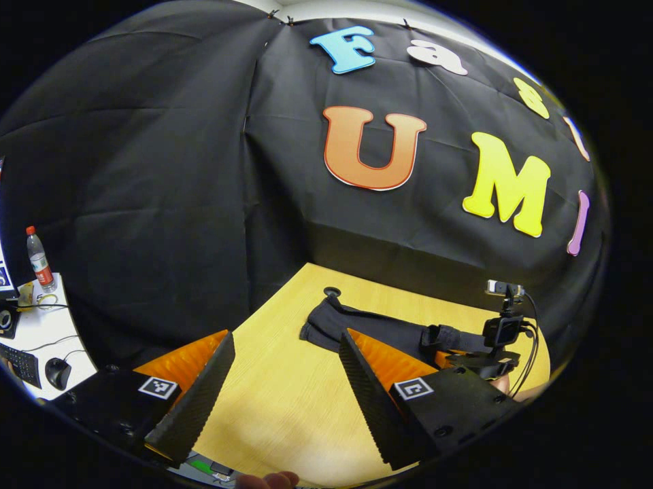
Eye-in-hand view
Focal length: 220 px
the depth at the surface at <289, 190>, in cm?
68.3cm
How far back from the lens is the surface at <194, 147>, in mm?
480mm
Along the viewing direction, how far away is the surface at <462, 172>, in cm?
51.7cm
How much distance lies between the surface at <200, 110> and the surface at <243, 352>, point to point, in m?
0.727m
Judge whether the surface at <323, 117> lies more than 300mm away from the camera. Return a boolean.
true
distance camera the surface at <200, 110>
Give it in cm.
43.8cm
